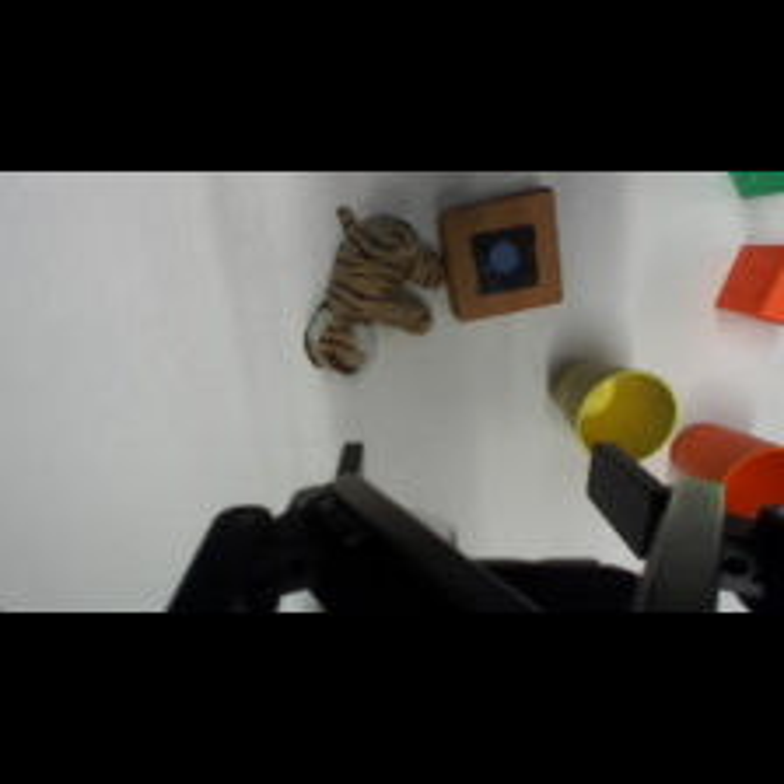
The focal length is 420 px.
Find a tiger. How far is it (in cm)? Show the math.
Location: (372, 292)
Edge pixels: (358, 369), (398, 217)
Apparent size = √((398 − 358)² + (369 − 217)²) = 157 px
Real size ≈ 12.4 cm
Distance from the camera = focal length × real size / apparent size = 420 × 12.4 / 157 = 33.2 cm
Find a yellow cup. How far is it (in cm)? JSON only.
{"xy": [621, 407], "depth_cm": 39.1}
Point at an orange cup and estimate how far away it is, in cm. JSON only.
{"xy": [726, 463], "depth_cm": 35.8}
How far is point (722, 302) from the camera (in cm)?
37.8
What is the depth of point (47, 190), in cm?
35.8
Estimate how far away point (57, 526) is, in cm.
45.0
